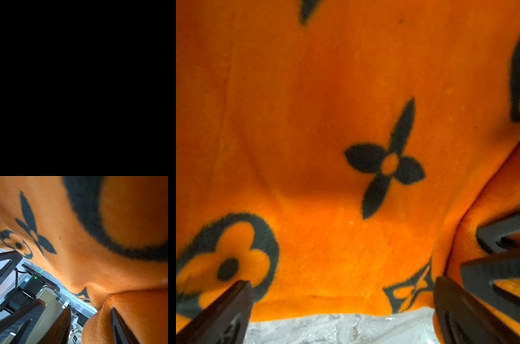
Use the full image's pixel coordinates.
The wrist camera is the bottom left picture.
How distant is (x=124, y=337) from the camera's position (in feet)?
0.20

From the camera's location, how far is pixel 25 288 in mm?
379

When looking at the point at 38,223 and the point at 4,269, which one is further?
the point at 4,269

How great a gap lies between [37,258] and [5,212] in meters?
0.06

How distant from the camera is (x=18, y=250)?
0.14 meters

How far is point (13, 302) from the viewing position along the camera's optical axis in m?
0.34

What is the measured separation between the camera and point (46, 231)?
0.08 metres

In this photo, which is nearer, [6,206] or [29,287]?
[6,206]

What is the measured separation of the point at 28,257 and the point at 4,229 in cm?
4.4

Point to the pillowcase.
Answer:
(71, 270)

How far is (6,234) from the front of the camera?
125 millimetres

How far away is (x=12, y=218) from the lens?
0.09 metres

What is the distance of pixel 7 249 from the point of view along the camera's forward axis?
0.15 m

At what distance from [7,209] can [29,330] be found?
9.6cm

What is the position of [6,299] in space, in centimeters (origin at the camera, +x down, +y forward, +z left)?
(12.0, 33.7, 25.3)

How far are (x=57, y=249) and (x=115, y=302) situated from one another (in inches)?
2.54

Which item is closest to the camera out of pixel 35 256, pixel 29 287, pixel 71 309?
pixel 35 256

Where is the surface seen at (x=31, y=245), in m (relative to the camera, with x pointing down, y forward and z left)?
(-0.015, 0.113, 0.058)
